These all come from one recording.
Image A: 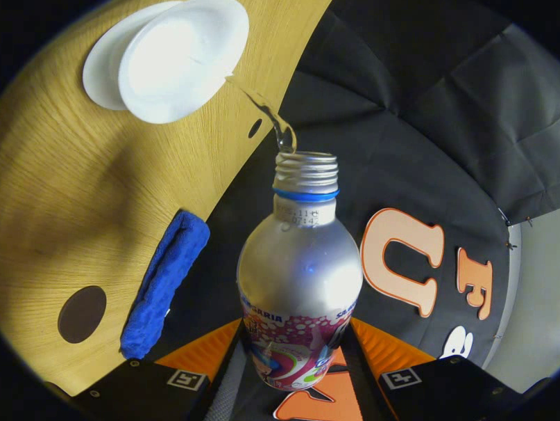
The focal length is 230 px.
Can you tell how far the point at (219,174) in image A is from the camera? Approximately 17.1 inches
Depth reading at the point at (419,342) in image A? Approximately 16.8 inches
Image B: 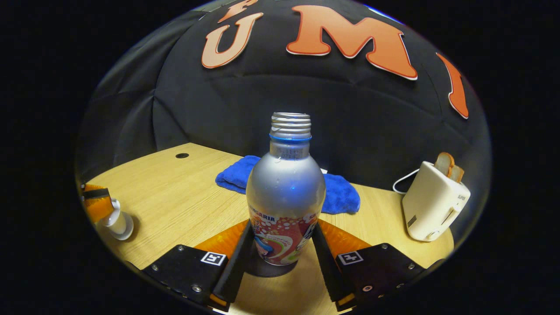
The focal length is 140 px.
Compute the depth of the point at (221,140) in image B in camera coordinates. Approximately 19.1 inches
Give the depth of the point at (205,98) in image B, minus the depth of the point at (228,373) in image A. 13.6 inches
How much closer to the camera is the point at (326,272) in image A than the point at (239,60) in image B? 8.8 inches
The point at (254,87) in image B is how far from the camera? Approximately 13.5 inches
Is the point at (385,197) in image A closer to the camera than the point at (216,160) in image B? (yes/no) No
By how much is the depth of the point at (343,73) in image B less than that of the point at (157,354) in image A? 5.1 inches
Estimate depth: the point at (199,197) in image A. Approximately 15.4 inches
